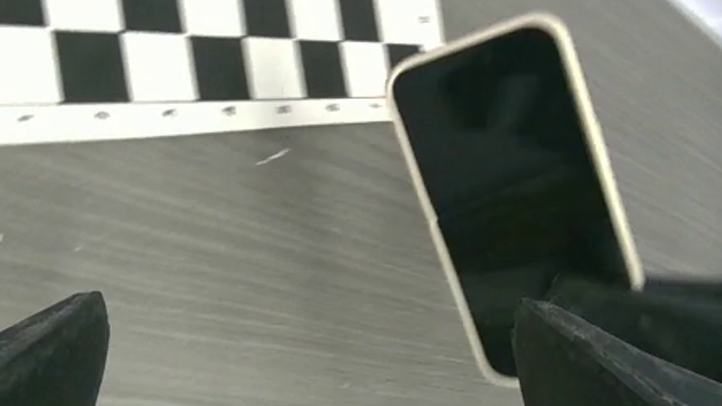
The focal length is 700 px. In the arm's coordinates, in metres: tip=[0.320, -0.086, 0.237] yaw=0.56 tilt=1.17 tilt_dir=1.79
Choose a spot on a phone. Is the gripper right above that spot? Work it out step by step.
Phone: at (499, 133)
Spot straight below the gripper: (20, 331)
Error right in the image: about 0.132 m
Error up in the image: about 0.077 m
Image right, in the arm's axes = (cos(yaw), sin(yaw)) = (cos(0.56), sin(0.56)) = (0.847, 0.531)
Image up, in the arm's axes = (-sin(yaw), cos(yaw)) = (-0.531, 0.847)
Move = error right * image right + error up * image up = 0.132 * (0.847, 0.531) + 0.077 * (-0.531, 0.847) = (0.071, 0.135) m
Target = tip + move = (0.320, -0.086) + (0.071, 0.135) = (0.391, 0.049) m
Distance to move = sqrt(0.071^2 + 0.135^2) = 0.153 m
Lined up (within 0.02 m)? 0.153 >= 0.02, so no
